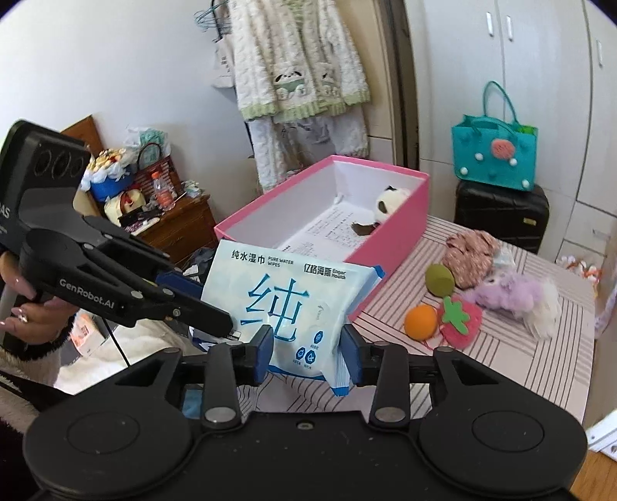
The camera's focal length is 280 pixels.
1. In terms of distance from the camera, does pixel (469, 224) exceed pixel (276, 387)?
yep
2. In terms of distance from the camera, does pixel (155, 223) exceed pixel (352, 179)?
yep
3. In terms of distance from the camera, does pixel (433, 98) exceed pixel (214, 106)?
nope
4. Tell me the distance between pixel (433, 98) and pixel (469, 224).
Somewhere around 502mm.
5. camera to pixel (219, 194) distance pls
The depth is 1612mm.
6. Pixel (276, 387) from pixel (214, 106), distance?
roughly 1527mm
7. What distance separates pixel (155, 223) from pixel (219, 194)?
My estimate is 629mm.
